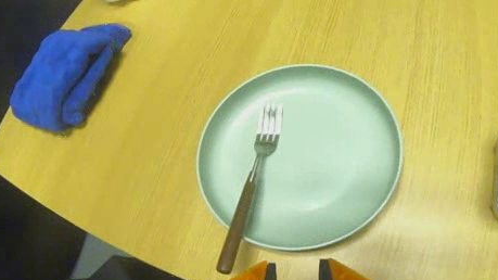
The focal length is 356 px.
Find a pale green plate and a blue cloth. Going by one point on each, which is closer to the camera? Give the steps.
Pale green plate: pixel (337, 177), depth ≈ 34.1 cm
Blue cloth: pixel (68, 76), depth ≈ 42.1 cm
Depths: 34.1 < 42.1
Closer: pale green plate
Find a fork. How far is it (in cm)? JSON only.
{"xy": [250, 184], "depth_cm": 32.9}
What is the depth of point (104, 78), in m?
0.507
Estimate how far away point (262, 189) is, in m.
0.352
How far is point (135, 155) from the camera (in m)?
0.414
